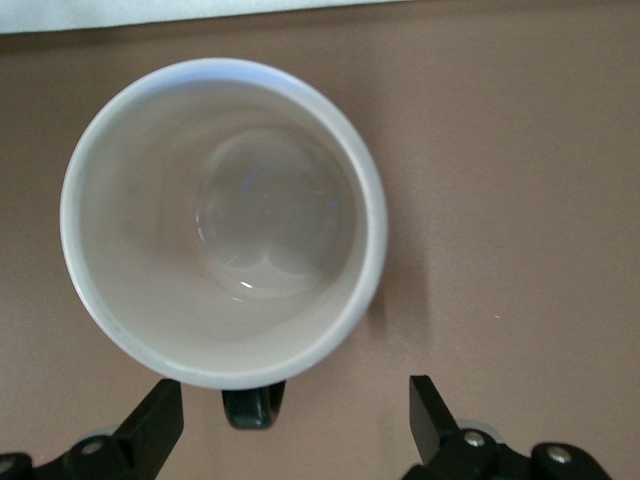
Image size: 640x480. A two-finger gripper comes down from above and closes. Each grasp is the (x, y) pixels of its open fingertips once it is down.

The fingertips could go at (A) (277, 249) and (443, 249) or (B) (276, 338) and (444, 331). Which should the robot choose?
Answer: A

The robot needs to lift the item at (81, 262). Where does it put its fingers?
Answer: [[227, 259], [250, 408]]

